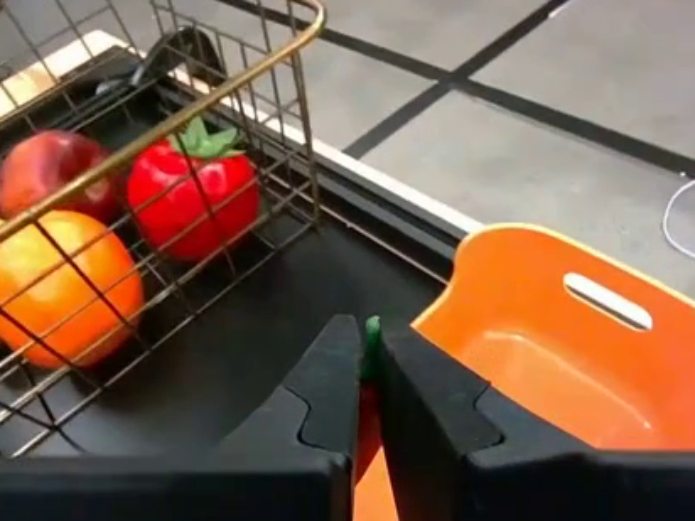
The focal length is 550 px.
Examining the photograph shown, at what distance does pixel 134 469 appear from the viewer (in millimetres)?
34

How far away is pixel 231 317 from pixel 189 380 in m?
0.04

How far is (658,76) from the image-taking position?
5.418 feet

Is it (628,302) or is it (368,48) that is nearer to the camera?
(628,302)

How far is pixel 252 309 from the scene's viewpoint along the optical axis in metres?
0.29

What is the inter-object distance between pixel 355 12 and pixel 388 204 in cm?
219.1

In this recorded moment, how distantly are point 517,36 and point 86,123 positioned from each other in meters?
1.85

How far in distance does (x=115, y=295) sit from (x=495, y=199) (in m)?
1.30

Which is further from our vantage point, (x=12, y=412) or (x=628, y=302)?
(x=12, y=412)

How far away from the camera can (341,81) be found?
1.93 meters

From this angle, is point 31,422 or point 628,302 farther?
point 31,422

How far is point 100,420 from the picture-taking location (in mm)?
259

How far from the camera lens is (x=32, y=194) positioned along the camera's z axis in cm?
28.9

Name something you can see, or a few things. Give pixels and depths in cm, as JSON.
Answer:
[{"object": "small orange plastic basket", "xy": [598, 351], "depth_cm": 21.6}]

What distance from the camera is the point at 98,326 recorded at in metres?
0.25

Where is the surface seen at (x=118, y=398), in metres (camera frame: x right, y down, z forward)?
(-0.112, 0.068, 0.265)

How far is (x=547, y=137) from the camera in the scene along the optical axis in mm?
1556

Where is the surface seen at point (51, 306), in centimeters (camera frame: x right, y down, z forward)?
(-12.9, 2.0, 23.4)
